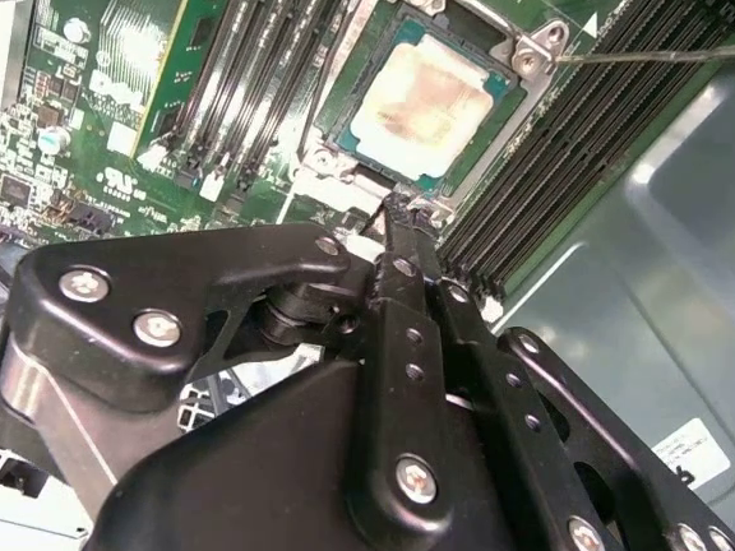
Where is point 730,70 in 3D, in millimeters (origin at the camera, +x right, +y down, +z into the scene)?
(135, -76, 186)

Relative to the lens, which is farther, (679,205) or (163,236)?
(679,205)

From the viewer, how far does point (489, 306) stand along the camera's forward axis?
234 millimetres

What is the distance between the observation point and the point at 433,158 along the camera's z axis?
19.7 centimetres

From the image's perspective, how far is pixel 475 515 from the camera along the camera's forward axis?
2.78 inches

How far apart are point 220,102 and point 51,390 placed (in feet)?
0.48

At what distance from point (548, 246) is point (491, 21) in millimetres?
104

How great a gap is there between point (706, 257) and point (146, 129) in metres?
0.19

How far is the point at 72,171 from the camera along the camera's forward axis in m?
0.21

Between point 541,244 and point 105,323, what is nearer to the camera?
point 105,323

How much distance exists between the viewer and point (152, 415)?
2.71 inches

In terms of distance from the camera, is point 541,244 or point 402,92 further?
point 541,244

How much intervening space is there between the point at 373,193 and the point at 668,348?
0.392 ft

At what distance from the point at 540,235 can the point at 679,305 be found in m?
0.07

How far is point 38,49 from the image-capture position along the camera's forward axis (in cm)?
17.7

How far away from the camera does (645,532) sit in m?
0.08

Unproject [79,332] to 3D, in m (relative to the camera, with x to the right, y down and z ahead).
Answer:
(-0.036, 0.007, 0.063)

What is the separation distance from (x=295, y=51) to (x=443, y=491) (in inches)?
6.34

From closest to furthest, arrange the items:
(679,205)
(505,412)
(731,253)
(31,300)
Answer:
(31,300) < (505,412) < (731,253) < (679,205)

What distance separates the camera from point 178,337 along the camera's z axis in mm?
70

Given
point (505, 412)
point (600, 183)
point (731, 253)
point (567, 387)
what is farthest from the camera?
point (600, 183)

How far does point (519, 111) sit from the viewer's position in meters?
0.19

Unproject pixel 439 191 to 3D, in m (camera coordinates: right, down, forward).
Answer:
(0.030, -0.035, 0.213)
